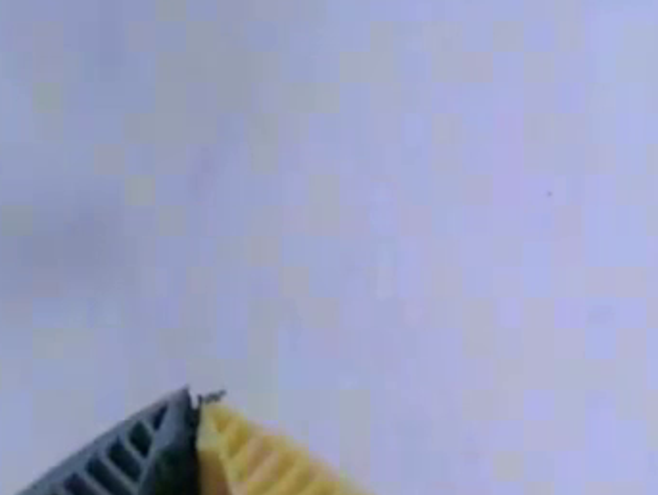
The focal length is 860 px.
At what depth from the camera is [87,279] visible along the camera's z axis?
167 mm

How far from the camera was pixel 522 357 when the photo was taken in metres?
0.170

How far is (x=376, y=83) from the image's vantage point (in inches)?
6.43

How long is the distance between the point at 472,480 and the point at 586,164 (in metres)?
0.065

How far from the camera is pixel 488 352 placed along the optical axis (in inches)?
6.69

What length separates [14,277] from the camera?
0.548ft

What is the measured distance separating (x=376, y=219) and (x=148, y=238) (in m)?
0.044

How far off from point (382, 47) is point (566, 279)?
5.6 centimetres

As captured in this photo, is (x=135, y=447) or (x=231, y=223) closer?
(x=135, y=447)

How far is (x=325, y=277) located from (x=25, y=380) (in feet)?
0.210

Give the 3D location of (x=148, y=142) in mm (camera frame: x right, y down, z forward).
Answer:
(-35, -20, 164)

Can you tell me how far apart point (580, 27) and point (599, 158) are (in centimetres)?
2.4

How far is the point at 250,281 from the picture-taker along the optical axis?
6.59 inches

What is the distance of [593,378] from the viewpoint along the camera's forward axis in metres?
0.171

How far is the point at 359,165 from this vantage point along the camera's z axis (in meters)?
0.165

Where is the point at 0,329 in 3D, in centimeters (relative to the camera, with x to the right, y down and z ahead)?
(-6.6, 1.6, 16.8)

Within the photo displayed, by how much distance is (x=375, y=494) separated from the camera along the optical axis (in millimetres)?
173

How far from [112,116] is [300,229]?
0.042m

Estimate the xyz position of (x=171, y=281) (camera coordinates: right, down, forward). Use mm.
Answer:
(-31, 7, 167)

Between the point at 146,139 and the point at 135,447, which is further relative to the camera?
the point at 146,139

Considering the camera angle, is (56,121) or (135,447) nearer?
(135,447)
